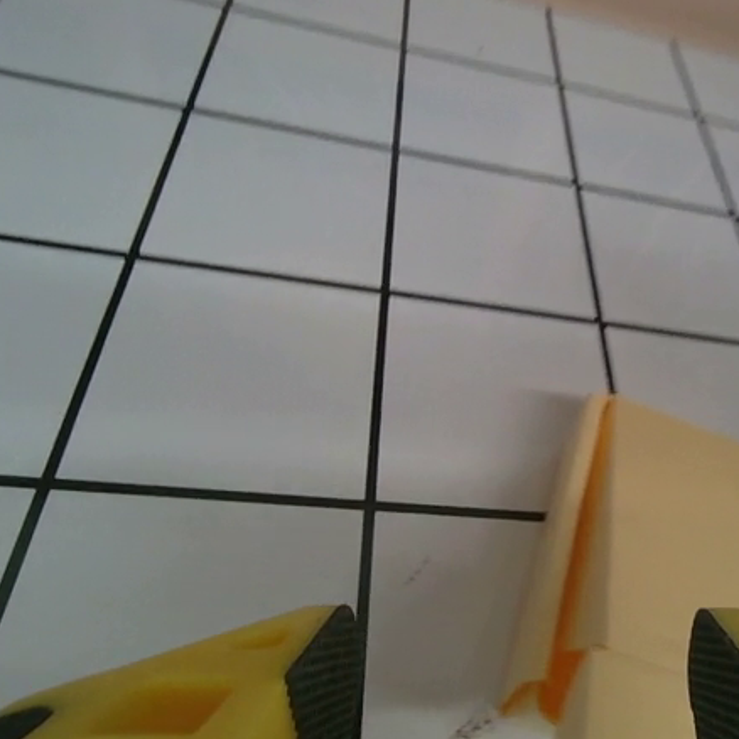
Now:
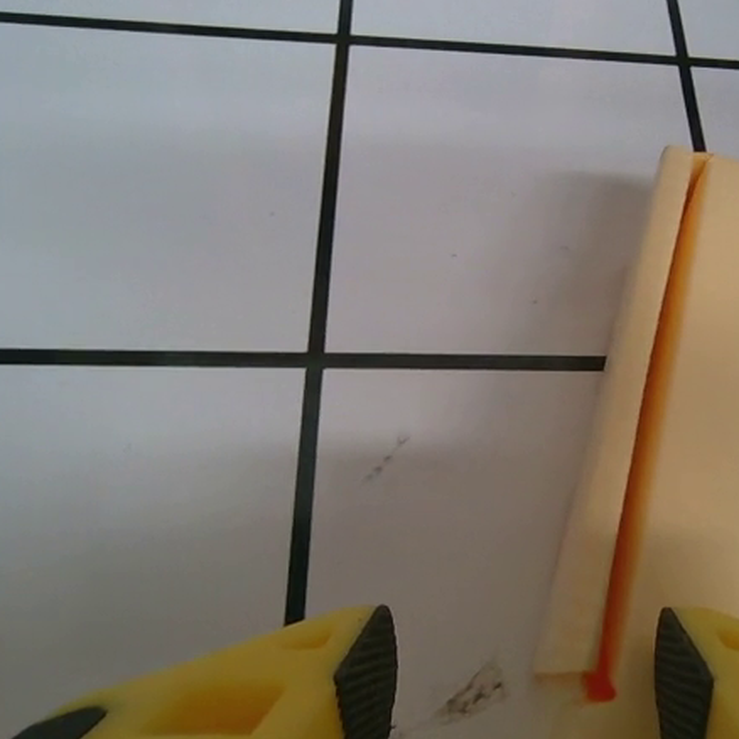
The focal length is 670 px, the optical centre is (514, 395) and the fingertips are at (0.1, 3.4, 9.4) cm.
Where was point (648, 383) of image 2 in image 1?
[581, 531]
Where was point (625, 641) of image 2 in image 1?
[575, 676]
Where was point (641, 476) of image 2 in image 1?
[579, 583]
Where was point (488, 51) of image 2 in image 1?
[478, 307]
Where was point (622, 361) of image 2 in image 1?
[566, 517]
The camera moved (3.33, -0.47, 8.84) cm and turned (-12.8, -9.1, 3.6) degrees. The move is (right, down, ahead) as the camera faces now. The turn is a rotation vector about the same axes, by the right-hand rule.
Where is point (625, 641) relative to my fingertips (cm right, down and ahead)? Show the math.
Match in image 1: (575, 676)
Lens distortion: small
With the camera's turn undone = (575, 676) rotated by (12.8, 9.1, -3.6) degrees = (690, 510)
Disparity in y = 510 - 641 = -131 px
Pixels from centre = 510 - 395 = 115 px
Depth = (focal length * move down - pixels from centre * move ahead) / disparity = (670 * (-0.47) - 115 * 8.84) / (-131) = (-314.9 - 1016.6) / (-131) = -1331.5 / (-131) = 10.2 cm
Right of the camera = (x - centre x) * depth / focal length = (625 - 514) * 10.2 / 670 = 1.7 cm
Down from the camera = (y - centre y) * depth / focal length = (641 - 395) * 10.2 / 670 = 3.7 cm
Offset = (right, down, depth) - fingertips = (1.7, 3.7, 10.2) - (0.1, 3.4, 9.4) = (1.6, 0.3, 0.8) cm
Between the fingers? maybe
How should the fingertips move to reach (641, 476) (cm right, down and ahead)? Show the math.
Match in image 1: (579, 583)
Lens distortion: small
With the camera's turn undone = (579, 583) rotated by (12.8, 9.1, -3.6) degrees = (692, 424)
Disparity in y = 424 - 476 = -52 px
Pixels from centre = 424 - 395 = 29 px
Depth = (focal length * move down - pixels from centre * move ahead) / disparity = (670 * (-0.47) - 29 * 8.84) / (-52) = (-314.9 - 256.36) / (-52) = -571.26 / (-52) = 11.0 cm
Right of the camera = (x - centre x) * depth / focal length = (641 - 514) * 11.0 / 670 = 2.1 cm
Down from the camera = (y - centre y) * depth / focal length = (476 - 395) * 11.0 / 670 = 1.3 cm
Offset = (right, down, depth) - fingertips = (2.1, 1.3, 11.0) - (0.1, 3.4, 9.4) = (2.0, -2.1, 1.6) cm
Between the fingers? no
